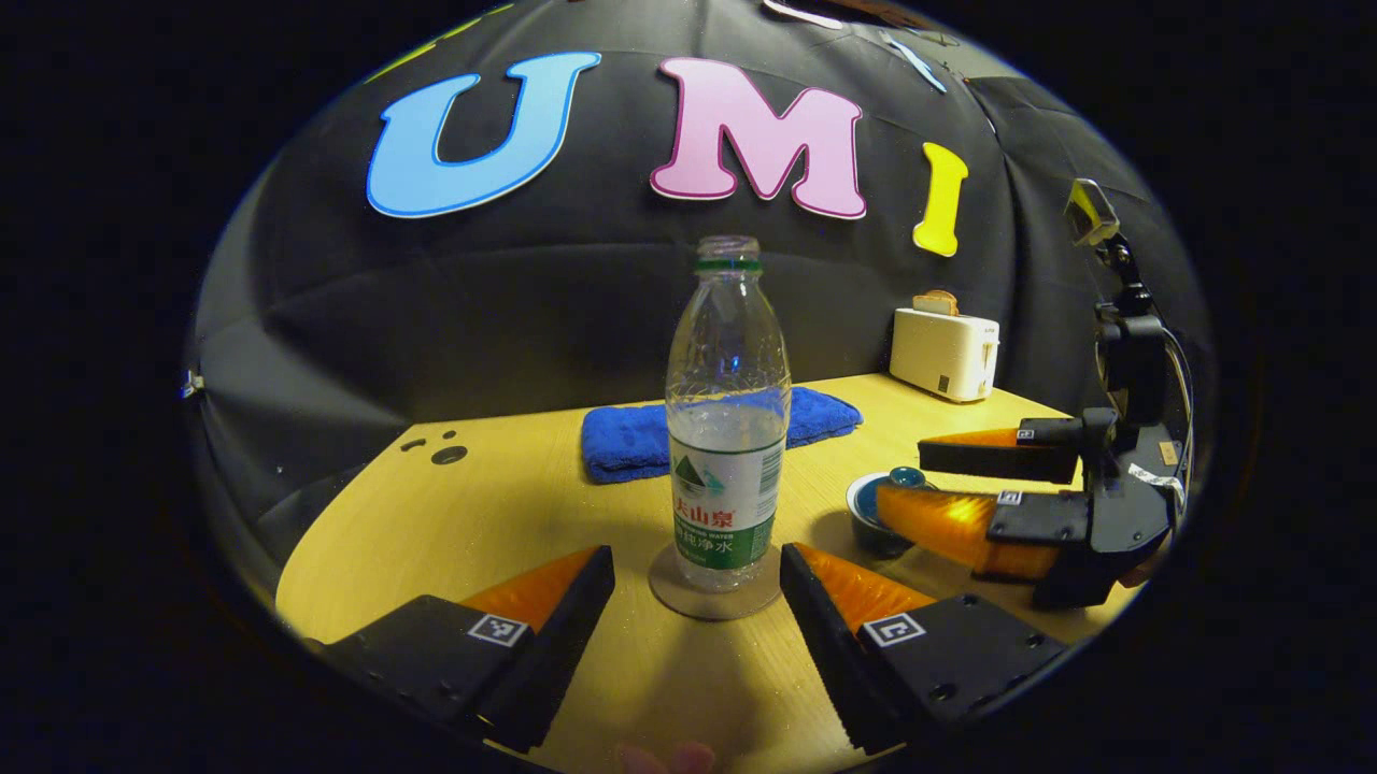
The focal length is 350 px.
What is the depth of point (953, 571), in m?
0.160
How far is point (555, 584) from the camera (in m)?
0.096
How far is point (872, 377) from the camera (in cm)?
57.3
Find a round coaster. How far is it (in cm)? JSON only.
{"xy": [724, 605], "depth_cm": 16.1}
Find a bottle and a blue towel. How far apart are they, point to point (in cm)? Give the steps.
Bottle: pixel (728, 361), depth ≈ 12.3 cm
Blue towel: pixel (624, 431), depth ≈ 34.0 cm
Offset in the image plane ≈ 10.0 cm
Depth offset = 34.0 - 12.3 = 21.7 cm
Distance = √(offset in the image plane² + depth offset²) = √(10.0² + 21.7²) = 23.9 cm
